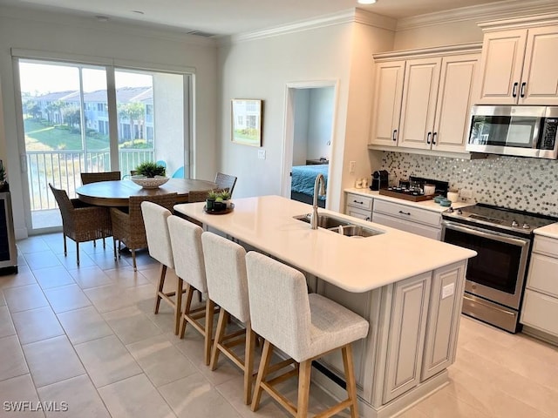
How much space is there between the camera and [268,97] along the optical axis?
560cm

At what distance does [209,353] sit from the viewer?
9.38 feet

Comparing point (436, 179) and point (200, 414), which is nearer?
point (200, 414)

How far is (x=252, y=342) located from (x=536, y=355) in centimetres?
221

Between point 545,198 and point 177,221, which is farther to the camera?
point 545,198

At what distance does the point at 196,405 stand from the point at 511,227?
2.69 metres

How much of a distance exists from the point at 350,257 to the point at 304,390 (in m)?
0.74

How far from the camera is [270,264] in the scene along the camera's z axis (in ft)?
6.59

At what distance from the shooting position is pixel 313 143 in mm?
9336

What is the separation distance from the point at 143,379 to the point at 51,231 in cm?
382

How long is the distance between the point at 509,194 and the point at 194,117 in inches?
179

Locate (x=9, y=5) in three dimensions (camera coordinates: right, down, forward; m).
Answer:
(-3.10, -2.34, 4.78)

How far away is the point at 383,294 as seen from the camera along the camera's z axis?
2.20 meters

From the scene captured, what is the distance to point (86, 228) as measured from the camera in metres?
4.45

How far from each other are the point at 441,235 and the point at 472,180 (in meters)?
0.80

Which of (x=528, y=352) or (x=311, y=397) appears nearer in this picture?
(x=311, y=397)

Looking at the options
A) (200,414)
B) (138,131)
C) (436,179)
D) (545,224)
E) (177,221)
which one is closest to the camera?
(200,414)

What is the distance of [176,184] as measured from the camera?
5.16 metres

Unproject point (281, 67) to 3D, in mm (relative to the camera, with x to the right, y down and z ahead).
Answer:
(28, -1812, 5324)

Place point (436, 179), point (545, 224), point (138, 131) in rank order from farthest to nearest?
point (138, 131) → point (436, 179) → point (545, 224)

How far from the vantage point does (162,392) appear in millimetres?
2525

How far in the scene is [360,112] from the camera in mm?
4617

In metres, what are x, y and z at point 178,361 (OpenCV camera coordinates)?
(-0.69, 1.05, 2.84)
